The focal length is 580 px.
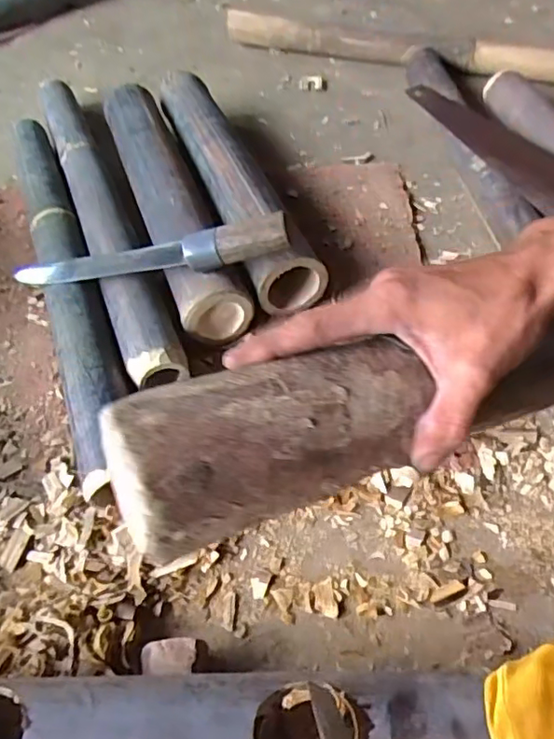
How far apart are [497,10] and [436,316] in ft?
3.52

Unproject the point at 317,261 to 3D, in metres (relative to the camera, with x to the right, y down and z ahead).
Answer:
(0.042, -0.112, 0.608)

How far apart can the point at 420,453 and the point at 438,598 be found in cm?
25.2

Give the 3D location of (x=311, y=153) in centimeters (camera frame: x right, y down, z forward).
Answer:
(5.0, -31.9, 86.1)

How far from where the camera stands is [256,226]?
1.815 feet

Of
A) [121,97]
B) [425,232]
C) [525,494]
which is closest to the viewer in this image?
[525,494]

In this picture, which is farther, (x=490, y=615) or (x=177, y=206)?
(x=177, y=206)

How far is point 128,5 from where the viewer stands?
48.18 inches

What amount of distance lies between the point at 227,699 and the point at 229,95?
2.958 feet

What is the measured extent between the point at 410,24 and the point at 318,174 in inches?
20.46

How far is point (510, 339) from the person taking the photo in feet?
0.86

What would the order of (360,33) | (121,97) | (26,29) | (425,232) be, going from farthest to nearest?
1. (26,29)
2. (360,33)
3. (121,97)
4. (425,232)

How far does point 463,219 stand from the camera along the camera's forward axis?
29.54 inches

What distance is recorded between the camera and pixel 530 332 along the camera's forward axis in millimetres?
266

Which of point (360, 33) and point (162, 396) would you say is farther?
point (360, 33)

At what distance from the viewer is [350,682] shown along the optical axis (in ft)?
1.23

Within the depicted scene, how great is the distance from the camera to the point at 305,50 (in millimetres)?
1021

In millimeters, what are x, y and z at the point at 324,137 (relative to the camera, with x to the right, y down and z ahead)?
(71, -347, 874)

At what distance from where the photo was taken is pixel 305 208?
76.1 cm

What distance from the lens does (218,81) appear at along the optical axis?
1.01 meters

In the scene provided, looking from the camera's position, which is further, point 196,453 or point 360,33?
point 360,33

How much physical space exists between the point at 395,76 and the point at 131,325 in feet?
2.19
